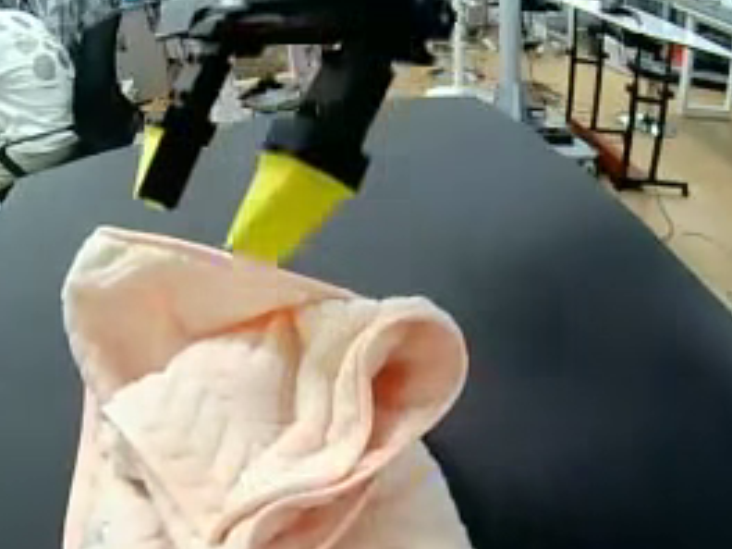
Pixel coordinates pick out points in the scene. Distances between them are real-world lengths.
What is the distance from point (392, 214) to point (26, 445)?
1.207 ft

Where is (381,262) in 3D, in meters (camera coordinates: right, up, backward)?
(0.013, 0.010, -0.482)

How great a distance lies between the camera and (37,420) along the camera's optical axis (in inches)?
13.81

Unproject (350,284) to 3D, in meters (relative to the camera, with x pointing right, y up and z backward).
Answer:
(-0.012, -0.008, -0.458)

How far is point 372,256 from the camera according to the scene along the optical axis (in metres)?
0.49

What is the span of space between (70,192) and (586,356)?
610 millimetres

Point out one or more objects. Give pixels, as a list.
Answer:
- towel (262, 481)

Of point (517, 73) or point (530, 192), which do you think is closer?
point (530, 192)

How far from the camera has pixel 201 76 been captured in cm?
24.1

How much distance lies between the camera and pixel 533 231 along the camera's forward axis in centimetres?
52.3

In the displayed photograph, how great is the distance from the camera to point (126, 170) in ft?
2.31

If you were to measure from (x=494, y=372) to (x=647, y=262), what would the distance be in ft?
0.73

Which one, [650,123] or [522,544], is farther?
[650,123]

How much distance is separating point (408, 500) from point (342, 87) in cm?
16.6

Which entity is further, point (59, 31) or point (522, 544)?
point (59, 31)

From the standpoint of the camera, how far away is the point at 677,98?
3.23 m

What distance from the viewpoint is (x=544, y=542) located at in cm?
27.0

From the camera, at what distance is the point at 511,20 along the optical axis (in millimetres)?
2351
